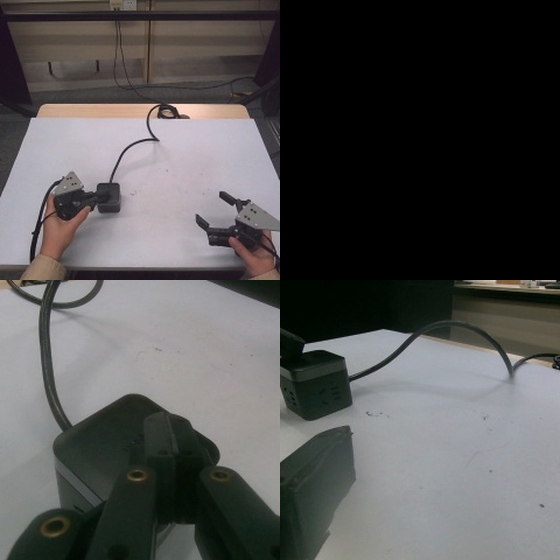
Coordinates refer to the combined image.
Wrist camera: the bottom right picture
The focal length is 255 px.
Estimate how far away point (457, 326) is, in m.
0.315
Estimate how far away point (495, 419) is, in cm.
27.8
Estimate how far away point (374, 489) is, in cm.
18.7
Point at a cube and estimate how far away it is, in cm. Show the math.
Location: (316, 385)
Edges: (282, 391), (348, 377)
Apparent size = √((348 − 282)² + (391 − 377)²) = 67 px
Physical size ≈ 7.1 cm
Depth = focal length × physical size / apparent size = 255 × 7.1 / 67 = 27.0 cm
